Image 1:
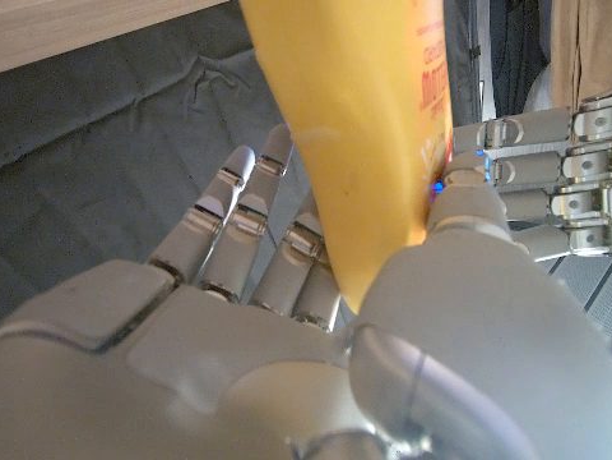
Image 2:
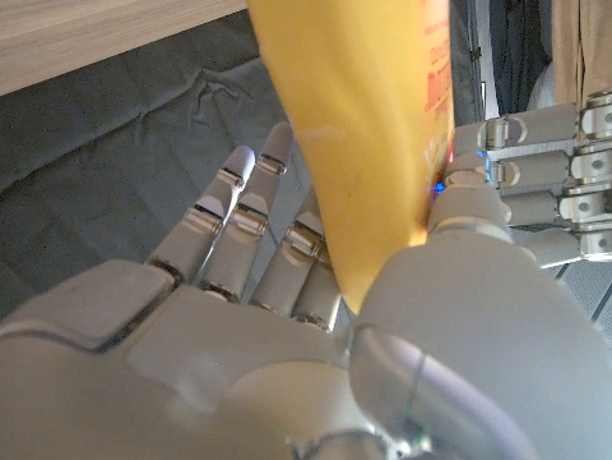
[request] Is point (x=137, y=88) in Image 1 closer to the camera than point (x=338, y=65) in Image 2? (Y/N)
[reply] N.
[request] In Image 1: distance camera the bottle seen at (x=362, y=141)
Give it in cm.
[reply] 8.9 cm.
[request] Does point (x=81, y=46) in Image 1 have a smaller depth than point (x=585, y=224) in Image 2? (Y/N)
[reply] N.
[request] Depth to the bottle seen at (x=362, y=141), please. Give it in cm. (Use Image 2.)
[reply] 8.0 cm.
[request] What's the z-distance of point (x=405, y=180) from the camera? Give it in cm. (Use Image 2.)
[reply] 8.6 cm.
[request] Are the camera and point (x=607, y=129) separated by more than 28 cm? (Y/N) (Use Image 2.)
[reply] N.
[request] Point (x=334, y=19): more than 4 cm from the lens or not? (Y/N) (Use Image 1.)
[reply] Y.
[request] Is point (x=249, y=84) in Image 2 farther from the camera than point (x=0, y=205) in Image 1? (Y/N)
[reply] Y.
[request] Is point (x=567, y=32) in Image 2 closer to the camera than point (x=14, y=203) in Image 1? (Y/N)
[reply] N.
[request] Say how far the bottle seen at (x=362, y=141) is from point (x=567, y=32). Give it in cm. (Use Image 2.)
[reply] 177.3 cm.
